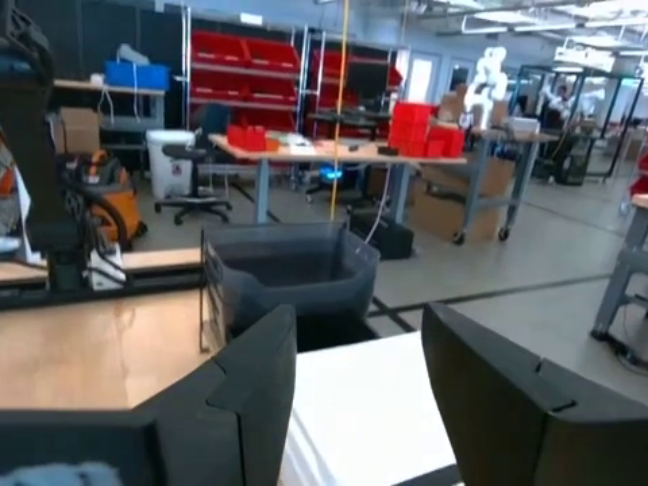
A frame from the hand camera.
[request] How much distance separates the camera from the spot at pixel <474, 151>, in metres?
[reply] Approx. 3.310 m.
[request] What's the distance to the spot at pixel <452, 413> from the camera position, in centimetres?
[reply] Approx. 8.7 cm.
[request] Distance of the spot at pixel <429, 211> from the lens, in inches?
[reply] Approx. 143.9 in.
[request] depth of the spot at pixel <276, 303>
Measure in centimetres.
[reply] Approx. 45.0 cm.
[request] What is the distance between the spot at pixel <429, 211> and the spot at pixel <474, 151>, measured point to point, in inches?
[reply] Approx. 23.8 in.
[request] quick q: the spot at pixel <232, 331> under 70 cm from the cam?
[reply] Yep.
